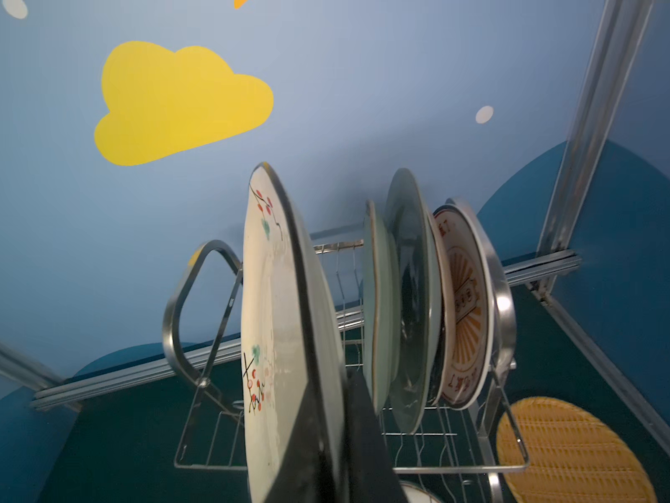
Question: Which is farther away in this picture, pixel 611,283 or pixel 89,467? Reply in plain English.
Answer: Out of pixel 611,283 and pixel 89,467, the one further from the camera is pixel 89,467.

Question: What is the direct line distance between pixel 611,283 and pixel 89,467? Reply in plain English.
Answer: Pixel 611,283 and pixel 89,467 sit about 43.3 inches from each other.

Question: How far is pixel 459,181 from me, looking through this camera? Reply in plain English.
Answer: Along the camera's viewing axis, pixel 459,181 is 19.9 inches out.

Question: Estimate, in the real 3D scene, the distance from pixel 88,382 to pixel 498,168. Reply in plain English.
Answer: Measured point to point, pixel 88,382 and pixel 498,168 are 38.9 inches apart.

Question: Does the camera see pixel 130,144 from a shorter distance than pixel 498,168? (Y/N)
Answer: Y

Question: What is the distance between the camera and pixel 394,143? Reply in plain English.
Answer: In camera coordinates, pixel 394,143 has a depth of 17.3 inches.

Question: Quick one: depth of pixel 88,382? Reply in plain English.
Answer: The z-distance from the camera to pixel 88,382 is 26.4 inches.

